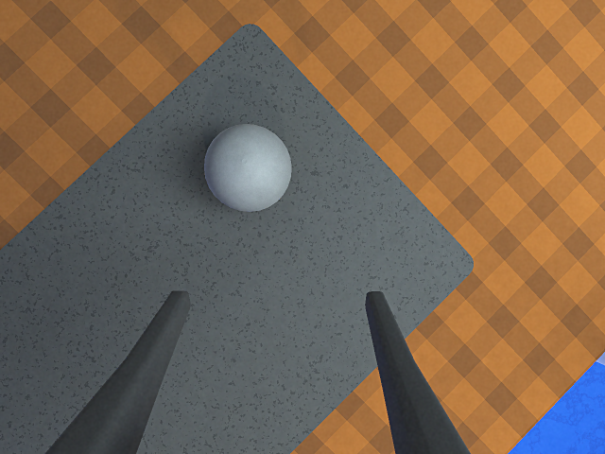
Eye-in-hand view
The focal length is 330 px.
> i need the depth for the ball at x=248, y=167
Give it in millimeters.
226 mm.
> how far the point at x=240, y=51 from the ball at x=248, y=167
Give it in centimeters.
13.0 cm.
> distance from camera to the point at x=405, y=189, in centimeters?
30.2 cm.
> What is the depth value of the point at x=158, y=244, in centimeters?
28.7 cm.
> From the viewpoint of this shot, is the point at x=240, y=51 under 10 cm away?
Nope.
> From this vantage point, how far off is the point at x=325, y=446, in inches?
11.9 in.
